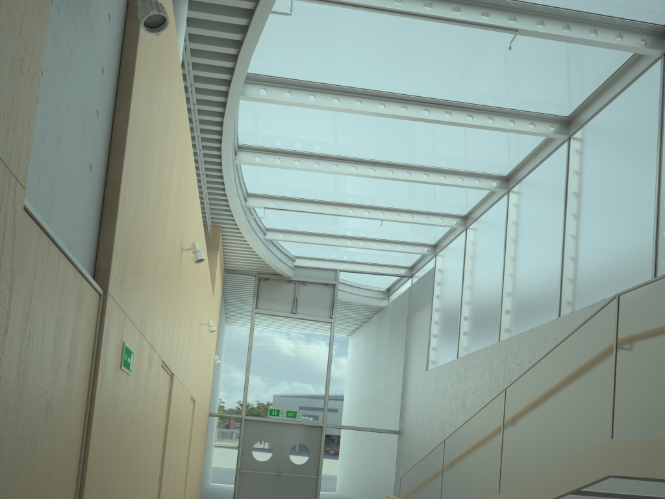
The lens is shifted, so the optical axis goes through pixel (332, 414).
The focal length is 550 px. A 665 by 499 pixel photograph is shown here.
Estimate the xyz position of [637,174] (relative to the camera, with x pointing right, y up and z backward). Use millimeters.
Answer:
(3372, 2656, -6102)

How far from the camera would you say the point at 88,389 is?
2549 millimetres

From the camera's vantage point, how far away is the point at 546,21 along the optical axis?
222 inches

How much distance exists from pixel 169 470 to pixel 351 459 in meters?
8.07

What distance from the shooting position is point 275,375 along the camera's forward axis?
1349 cm

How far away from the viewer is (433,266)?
12.7 m

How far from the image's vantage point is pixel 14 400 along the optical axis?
1723 mm

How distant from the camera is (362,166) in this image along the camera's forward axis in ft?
28.9

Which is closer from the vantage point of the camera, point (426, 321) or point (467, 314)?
point (467, 314)

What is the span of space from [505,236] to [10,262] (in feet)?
29.1

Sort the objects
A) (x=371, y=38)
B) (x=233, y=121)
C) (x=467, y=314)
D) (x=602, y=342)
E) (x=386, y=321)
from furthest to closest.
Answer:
(x=386, y=321), (x=467, y=314), (x=233, y=121), (x=371, y=38), (x=602, y=342)

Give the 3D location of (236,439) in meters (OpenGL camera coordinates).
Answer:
(-2.30, -0.59, -13.23)

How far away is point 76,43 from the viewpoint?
207 cm

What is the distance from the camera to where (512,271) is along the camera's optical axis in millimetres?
8790

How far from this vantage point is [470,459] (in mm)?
5916

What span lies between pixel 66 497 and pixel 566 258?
22.8 feet

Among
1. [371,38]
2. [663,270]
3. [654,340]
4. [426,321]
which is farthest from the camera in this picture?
[426,321]

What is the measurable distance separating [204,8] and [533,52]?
12.0ft

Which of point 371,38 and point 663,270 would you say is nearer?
point 663,270

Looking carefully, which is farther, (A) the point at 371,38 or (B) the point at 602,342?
(A) the point at 371,38

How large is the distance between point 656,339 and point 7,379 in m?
3.48

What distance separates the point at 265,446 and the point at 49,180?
11587 mm

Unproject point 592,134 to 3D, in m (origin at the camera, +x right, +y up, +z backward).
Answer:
(3.31, 3.57, -7.02)
